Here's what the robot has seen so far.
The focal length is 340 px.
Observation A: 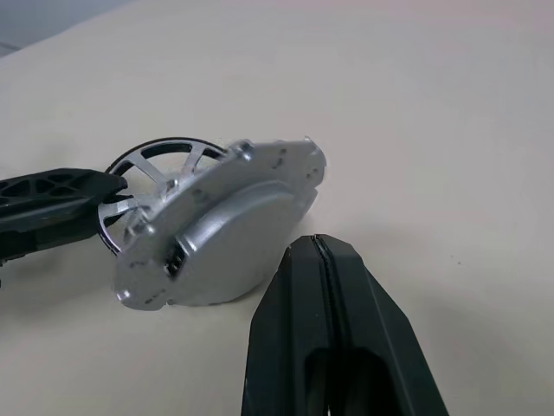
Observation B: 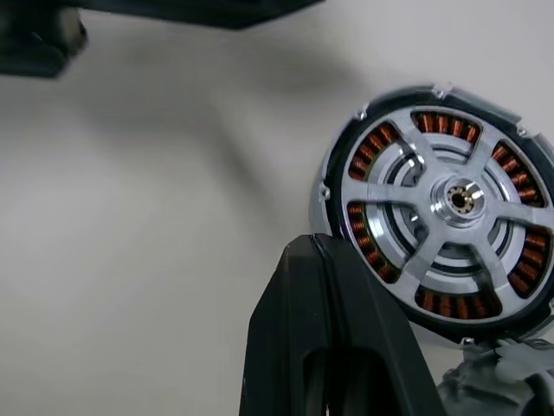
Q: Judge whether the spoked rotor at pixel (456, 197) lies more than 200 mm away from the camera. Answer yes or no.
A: No.
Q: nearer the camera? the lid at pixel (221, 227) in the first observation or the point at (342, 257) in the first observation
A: The point at (342, 257) in the first observation.
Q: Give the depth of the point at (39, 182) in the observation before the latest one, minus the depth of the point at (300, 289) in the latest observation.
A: 97 mm.
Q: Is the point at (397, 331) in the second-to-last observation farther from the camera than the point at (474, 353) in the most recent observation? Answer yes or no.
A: No.
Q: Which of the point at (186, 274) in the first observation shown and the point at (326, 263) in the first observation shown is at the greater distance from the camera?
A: The point at (186, 274) in the first observation shown.
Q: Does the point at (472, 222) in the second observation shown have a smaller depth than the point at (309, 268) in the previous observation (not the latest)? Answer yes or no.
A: No.
